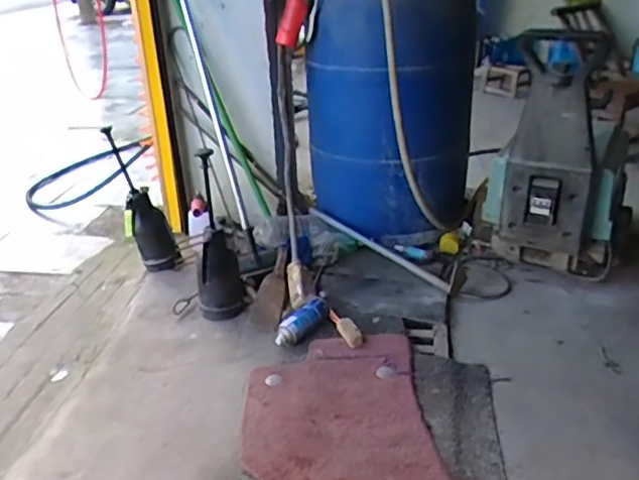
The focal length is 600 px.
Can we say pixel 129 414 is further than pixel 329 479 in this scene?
Yes

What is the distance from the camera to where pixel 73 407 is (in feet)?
4.864

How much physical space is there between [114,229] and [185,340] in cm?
106.8

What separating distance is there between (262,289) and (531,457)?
0.951 metres

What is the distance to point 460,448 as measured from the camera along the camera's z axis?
1310 millimetres

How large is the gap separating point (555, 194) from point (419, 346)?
23.01 inches

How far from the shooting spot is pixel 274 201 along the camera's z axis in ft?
7.385

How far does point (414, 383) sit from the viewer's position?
1.478 metres

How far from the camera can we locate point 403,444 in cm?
131.1

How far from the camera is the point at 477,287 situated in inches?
75.77

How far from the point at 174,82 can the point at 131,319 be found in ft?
2.673

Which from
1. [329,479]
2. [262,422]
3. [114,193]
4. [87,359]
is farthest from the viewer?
[114,193]

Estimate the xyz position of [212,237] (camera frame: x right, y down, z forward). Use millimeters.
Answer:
(-310, -7, 1745)

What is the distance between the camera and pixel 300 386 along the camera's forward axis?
1.519 metres

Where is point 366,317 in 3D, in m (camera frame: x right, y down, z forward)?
(0.138, 0.226, 1.777)

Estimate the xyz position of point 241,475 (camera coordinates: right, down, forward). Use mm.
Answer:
(-165, 498, 1279)

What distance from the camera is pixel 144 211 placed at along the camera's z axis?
2020 mm

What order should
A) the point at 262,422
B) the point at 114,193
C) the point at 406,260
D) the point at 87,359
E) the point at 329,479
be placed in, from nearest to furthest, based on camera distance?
the point at 329,479 < the point at 262,422 < the point at 87,359 < the point at 406,260 < the point at 114,193

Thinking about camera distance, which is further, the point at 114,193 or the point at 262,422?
the point at 114,193

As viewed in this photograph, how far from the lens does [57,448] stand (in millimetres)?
1367

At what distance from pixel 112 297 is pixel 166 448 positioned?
0.716 metres

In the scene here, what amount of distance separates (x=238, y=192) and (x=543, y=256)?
101.8 centimetres

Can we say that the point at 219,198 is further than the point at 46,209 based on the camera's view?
No
